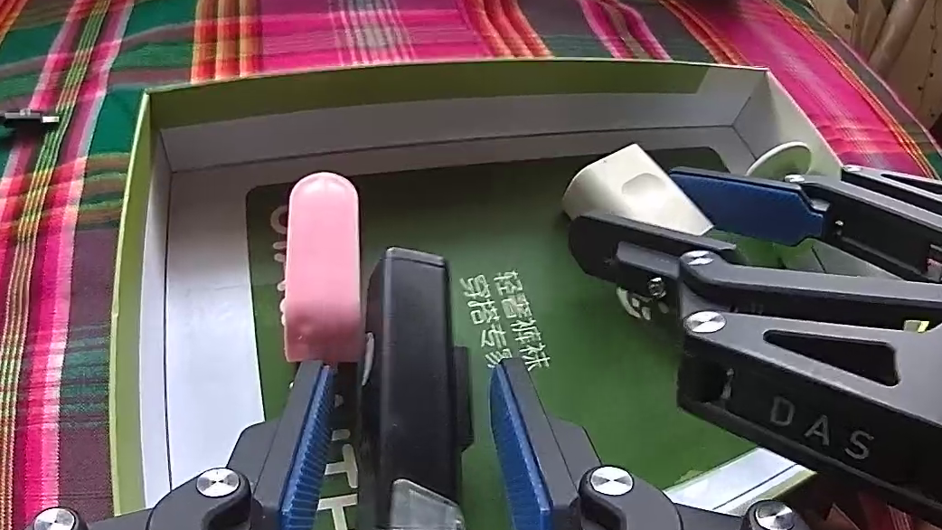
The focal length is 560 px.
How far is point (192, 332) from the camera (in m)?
0.14
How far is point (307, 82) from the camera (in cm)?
16.2
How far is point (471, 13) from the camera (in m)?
0.26
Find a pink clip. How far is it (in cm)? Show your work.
Location: (320, 268)
Edges: (286, 267), (360, 267)
Span in pixels = 360 - 286 = 74 px
Physical span: about 1.8 cm
Depth = focal length * physical span / span in pixels = 560 * 1.8 / 74 = 13.6 cm
